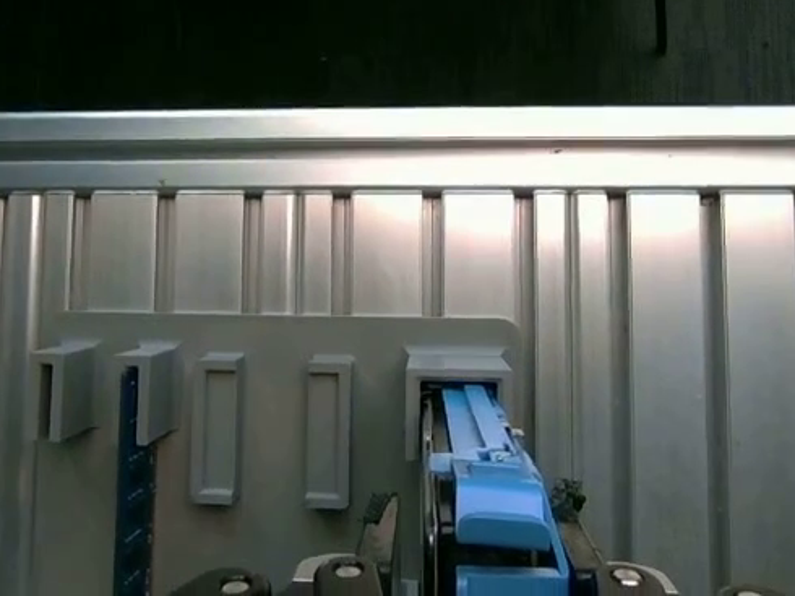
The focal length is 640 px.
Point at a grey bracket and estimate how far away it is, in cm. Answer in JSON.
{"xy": [328, 388], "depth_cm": 26.1}
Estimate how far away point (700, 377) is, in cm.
27.2
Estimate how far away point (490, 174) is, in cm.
27.7
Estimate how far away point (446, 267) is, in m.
0.275
